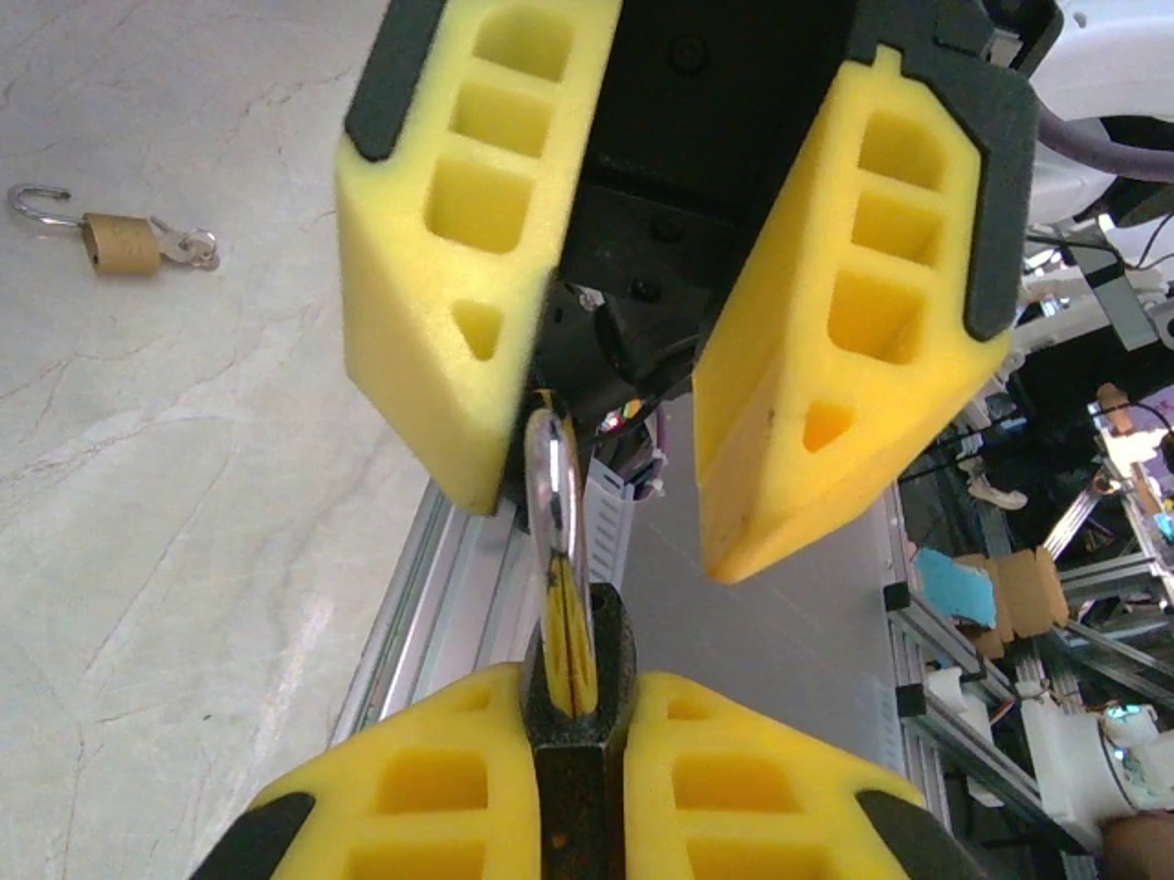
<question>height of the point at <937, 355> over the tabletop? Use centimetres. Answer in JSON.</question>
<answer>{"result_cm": 27.8}</answer>
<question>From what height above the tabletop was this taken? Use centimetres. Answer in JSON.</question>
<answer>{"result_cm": 29.4}</answer>
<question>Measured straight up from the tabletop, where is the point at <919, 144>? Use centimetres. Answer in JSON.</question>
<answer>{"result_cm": 28.4}</answer>
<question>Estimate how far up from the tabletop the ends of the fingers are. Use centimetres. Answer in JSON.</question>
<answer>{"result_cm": 22.5}</answer>
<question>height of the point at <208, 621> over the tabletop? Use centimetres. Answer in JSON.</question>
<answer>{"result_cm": 0.0}</answer>
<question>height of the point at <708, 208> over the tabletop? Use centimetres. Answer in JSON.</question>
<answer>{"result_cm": 24.8}</answer>
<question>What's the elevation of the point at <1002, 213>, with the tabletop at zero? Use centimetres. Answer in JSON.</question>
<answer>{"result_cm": 28.8}</answer>
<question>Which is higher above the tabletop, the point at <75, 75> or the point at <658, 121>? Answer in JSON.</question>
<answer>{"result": "point at <658, 121>"}</answer>
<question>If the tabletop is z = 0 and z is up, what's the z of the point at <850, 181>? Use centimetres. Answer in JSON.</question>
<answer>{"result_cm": 27.8}</answer>
